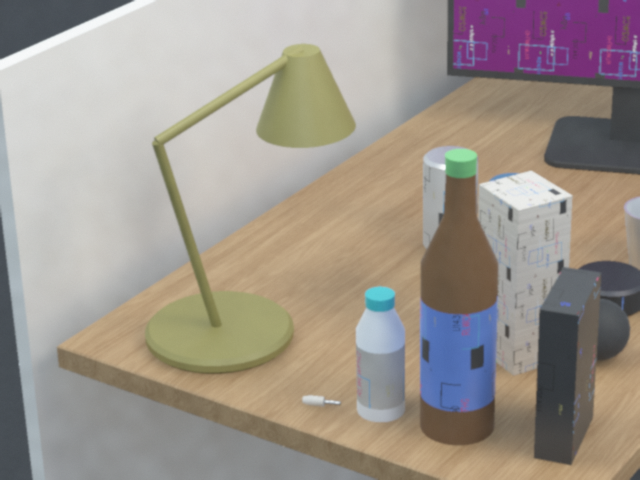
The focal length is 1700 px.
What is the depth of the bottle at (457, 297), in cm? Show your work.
Actual size ≈ 7.5 cm
Endpoints: (420, 297), (497, 297)
Size in pixels = 497 - 420 = 77 px
Distance from the camera = focal length * actual size / size in pixels = 1700 * 7.5 / 77 = 165.6 cm
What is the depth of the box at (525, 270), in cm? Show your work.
Actual size ≈ 21.3 cm
Endpoints: (525, 173), (525, 371)
Size in pixels = 371 - 173 = 198 px
Distance from the camera = focal length * actual size / size in pixels = 1700 * 21.3 / 198 = 182.9 cm
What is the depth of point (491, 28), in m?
2.328
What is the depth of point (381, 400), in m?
1.738
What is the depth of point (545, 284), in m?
1.796
